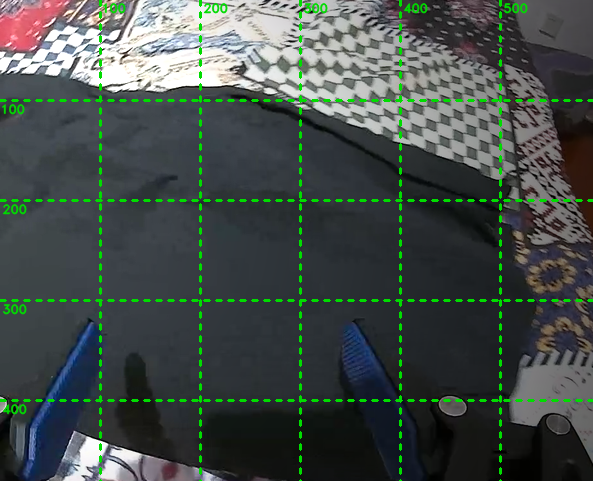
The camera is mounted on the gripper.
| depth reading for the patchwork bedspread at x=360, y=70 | 14.0 in |
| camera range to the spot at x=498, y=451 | 2.6 in |
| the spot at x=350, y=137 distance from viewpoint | 8.5 in |
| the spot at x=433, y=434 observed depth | 2.8 in |
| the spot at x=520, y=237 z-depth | 11.9 in |
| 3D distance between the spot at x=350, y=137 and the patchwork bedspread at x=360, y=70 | 6.9 in |
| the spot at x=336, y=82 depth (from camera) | 13.2 in |
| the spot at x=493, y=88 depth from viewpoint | 15.4 in |
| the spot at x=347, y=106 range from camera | 12.7 in |
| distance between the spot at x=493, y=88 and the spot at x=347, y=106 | 8.2 in |
